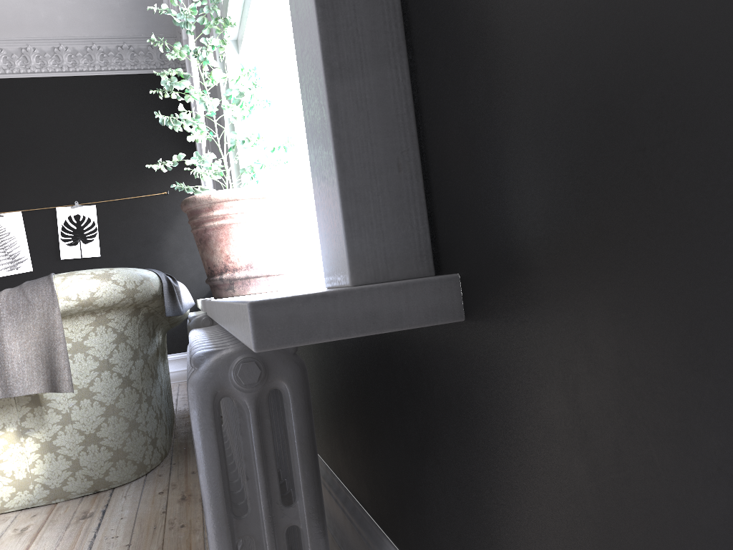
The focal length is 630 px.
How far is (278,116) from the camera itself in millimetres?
2598

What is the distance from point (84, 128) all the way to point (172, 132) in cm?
94

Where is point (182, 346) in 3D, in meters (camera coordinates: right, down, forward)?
(-2.11, 0.67, 7.25)

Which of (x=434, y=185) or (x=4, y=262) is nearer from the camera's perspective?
(x=434, y=185)

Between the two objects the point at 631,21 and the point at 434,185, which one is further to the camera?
the point at 434,185

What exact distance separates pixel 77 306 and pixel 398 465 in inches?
90.3

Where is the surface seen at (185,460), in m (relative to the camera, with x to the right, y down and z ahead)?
(-1.04, 1.00, 3.66)

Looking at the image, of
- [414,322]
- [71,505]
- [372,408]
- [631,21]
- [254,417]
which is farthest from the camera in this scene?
[71,505]

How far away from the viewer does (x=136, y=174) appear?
7153 mm

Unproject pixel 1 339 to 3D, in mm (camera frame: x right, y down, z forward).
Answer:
(-1656, 233, 2875)

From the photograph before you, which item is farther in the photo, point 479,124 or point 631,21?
point 479,124

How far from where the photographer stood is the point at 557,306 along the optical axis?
0.66 metres

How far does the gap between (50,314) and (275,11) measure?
1707 millimetres

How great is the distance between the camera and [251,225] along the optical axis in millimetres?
2053

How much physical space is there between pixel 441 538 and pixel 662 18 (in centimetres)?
90

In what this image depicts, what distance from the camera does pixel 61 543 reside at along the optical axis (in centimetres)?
258

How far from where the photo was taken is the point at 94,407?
324 cm

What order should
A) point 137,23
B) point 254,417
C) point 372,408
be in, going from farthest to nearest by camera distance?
point 137,23, point 372,408, point 254,417

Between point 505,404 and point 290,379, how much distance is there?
1.99 feet

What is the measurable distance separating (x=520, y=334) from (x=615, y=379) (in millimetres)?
171

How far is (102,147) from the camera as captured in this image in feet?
23.2

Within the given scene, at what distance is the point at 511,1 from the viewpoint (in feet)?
2.21

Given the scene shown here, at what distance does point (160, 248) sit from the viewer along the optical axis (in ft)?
23.6
